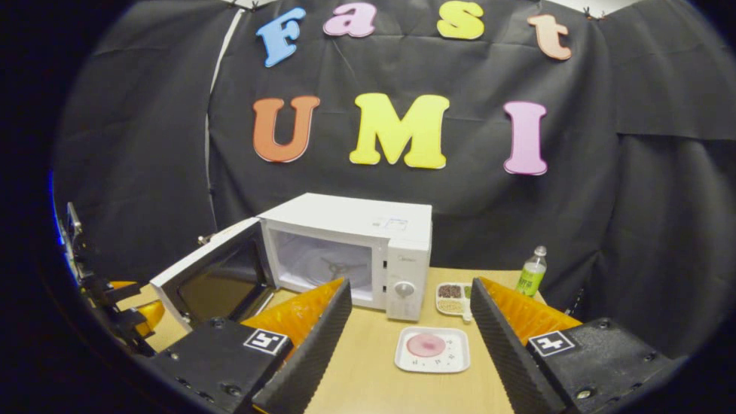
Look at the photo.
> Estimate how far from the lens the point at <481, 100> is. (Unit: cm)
71.8 cm
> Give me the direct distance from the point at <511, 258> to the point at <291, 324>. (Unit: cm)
95.0 cm
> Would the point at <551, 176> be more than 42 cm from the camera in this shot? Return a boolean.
True
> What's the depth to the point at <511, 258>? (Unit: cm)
81.6 cm
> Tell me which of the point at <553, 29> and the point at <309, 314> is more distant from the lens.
The point at <553, 29>
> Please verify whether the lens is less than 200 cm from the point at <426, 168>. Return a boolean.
True
